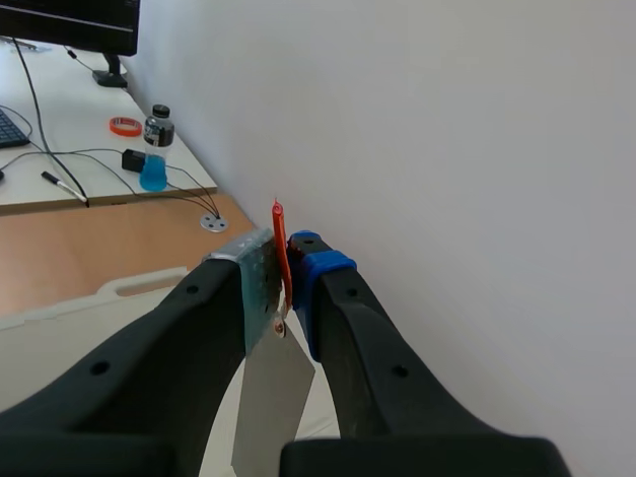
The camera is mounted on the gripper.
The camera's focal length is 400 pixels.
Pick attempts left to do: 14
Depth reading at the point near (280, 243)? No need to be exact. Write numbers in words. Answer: Twelve centimetres.
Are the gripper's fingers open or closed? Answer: Closed on a thin red item
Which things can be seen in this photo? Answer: A black gripper, a thin red item, a bottle with blue liquid, a roll of tape, a pen, cables, part of a monitor, part of a keyboard and a white wall.
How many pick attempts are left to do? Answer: 14 pick attempts
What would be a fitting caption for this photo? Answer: A gripper holds a small red item beside a white wall, with a cluttered desk behind.
